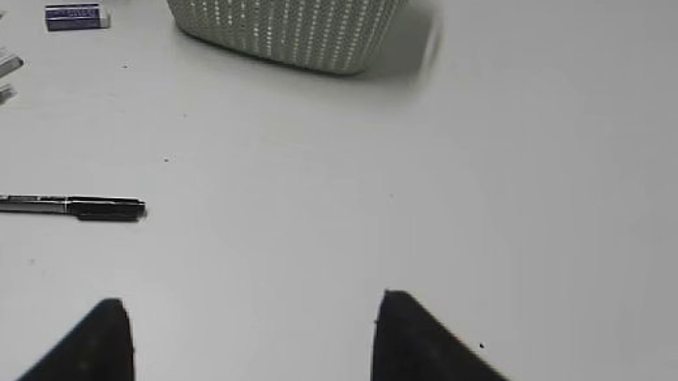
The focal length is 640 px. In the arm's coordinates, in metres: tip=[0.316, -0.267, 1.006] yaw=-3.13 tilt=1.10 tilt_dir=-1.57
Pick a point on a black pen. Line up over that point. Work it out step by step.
Black pen: pixel (88, 209)
Spot straight below the gripper: below the image
Gap right in the image ≈ -0.098 m
Gap up in the image ≈ 0.202 m
Image right, in the arm's axes = (cos(yaw), sin(yaw)) = (cos(-3.13), sin(-3.13)) = (-1.000, -0.012)
Image up, in the arm's axes = (-sin(yaw), cos(yaw)) = (0.012, -1.000)
Move = gap right × image right + gap up × image up = -0.098 × (-1.000, -0.012) + 0.202 × (0.012, -1.000) = (0.100, -0.201) m
Goal = tip + move = (0.316, -0.267) + (0.100, -0.201) = (0.416, -0.468) m
Length of the move = √(0.100² + (-0.201)²) = 0.225 m
Already lined up (within 0.02 m)? 0.225 ≥ 0.02, so no
